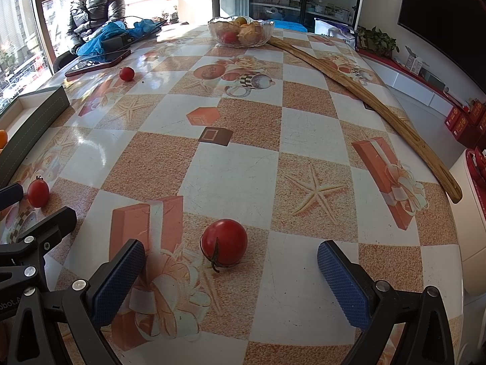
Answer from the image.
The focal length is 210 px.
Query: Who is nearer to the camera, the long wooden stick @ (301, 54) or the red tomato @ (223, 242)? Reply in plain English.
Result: Of the red tomato @ (223, 242) and the long wooden stick @ (301, 54), the one nearer the lens is the red tomato.
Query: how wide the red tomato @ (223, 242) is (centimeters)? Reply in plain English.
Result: The red tomato @ (223, 242) has a width of 2.4 cm.
